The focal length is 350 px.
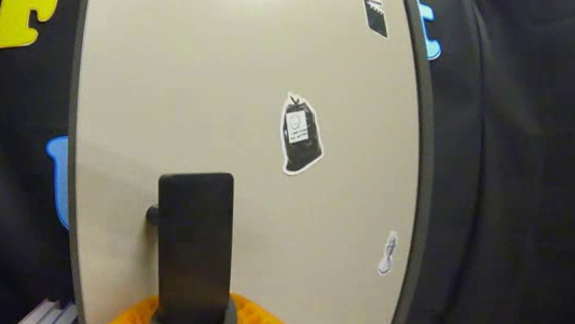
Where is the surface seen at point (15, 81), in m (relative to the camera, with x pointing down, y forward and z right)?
(-0.234, 0.667, -0.691)

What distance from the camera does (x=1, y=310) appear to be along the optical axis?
26.36 inches

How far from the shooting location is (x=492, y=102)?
39.83 inches

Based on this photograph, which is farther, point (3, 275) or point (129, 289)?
point (3, 275)

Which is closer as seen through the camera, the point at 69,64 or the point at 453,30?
the point at 69,64

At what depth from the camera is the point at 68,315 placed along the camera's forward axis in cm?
49.0

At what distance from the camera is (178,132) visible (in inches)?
6.26

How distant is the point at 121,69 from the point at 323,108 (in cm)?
14.8

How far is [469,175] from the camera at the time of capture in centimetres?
102.1

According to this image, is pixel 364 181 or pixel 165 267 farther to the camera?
pixel 364 181

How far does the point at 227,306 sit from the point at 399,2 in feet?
1.312

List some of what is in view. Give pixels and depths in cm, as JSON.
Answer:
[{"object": "door", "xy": [247, 99], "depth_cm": 19.2}, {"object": "handle", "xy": [195, 250], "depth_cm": 12.3}]

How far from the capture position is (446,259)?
1015 millimetres

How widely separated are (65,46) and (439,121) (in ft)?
3.586

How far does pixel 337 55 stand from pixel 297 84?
0.200 ft

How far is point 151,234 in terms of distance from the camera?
14.8 cm

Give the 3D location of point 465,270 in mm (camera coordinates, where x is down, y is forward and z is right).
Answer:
(409, 1015, 624)

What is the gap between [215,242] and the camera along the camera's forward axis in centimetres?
12.6
